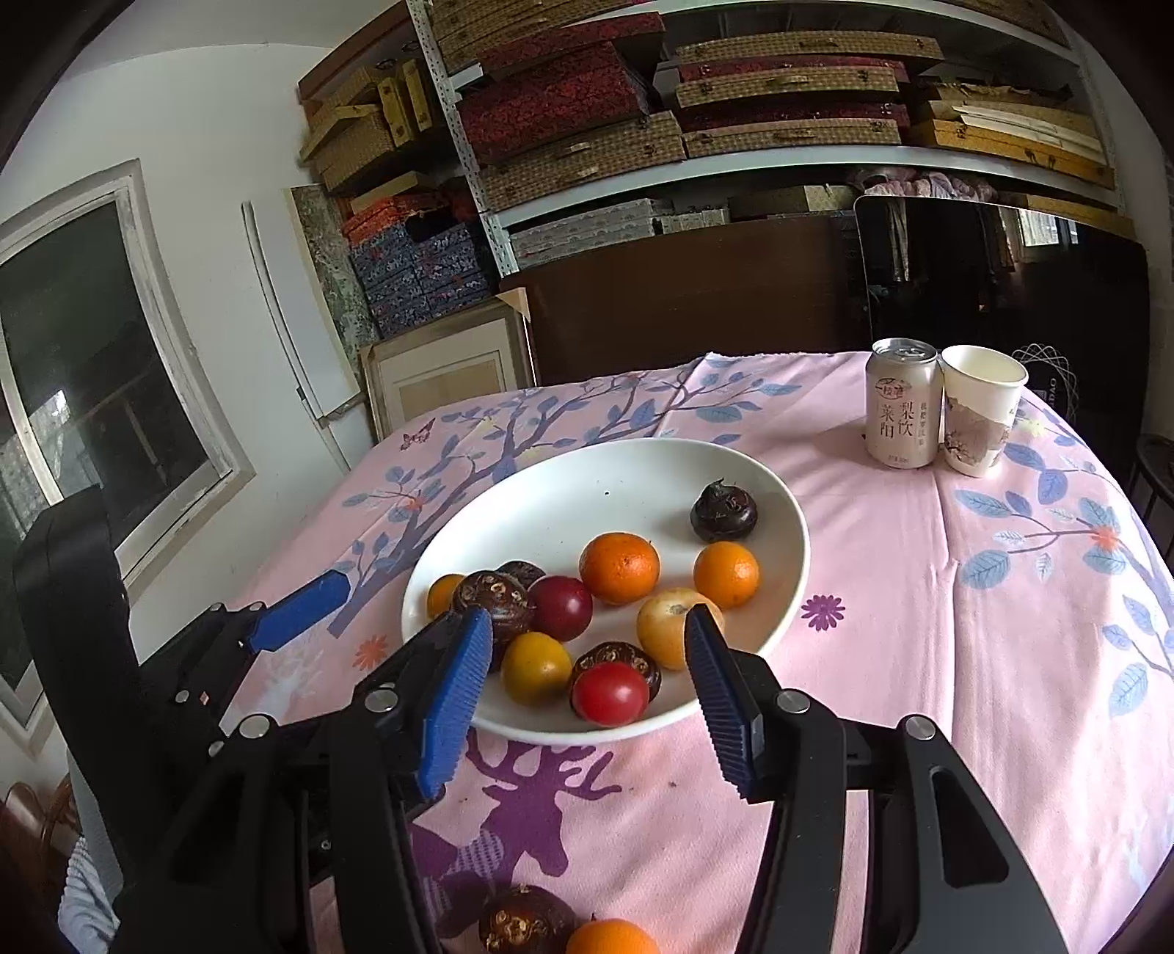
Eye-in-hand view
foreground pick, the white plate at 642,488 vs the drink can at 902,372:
drink can
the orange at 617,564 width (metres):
0.045
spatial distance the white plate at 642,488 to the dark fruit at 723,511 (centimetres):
9.6
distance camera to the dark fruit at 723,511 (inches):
10.8
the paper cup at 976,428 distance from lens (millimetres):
232
